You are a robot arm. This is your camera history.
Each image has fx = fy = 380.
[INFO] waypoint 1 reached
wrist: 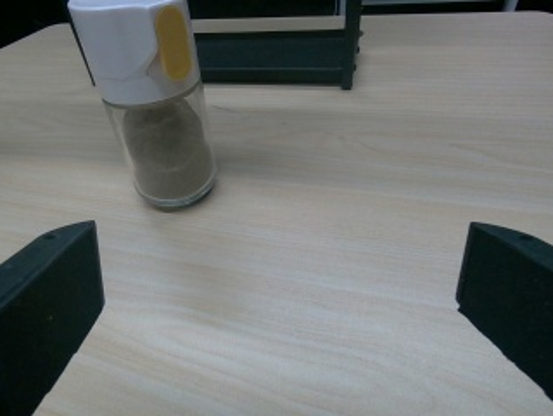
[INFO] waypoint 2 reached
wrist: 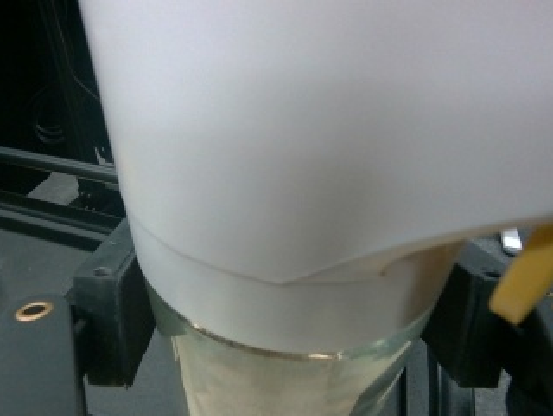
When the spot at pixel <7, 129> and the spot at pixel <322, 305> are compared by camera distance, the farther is the spot at pixel <7, 129>.
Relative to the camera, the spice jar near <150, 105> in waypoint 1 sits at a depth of 193 mm.
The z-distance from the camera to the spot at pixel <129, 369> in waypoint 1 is 162 mm.
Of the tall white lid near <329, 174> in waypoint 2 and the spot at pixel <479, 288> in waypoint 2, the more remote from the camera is the spot at pixel <479, 288> in waypoint 2.
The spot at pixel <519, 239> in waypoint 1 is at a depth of 85 mm.
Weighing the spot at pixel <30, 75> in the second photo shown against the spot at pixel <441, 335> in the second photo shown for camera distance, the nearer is the spot at pixel <441, 335> in the second photo shown.
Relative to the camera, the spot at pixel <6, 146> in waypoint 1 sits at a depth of 316 mm.
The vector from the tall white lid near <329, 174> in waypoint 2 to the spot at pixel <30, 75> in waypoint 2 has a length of 1653 mm.
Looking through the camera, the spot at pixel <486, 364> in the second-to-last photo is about 164 mm away.
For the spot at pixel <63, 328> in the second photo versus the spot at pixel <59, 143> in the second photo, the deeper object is the spot at pixel <59, 143> in the second photo.
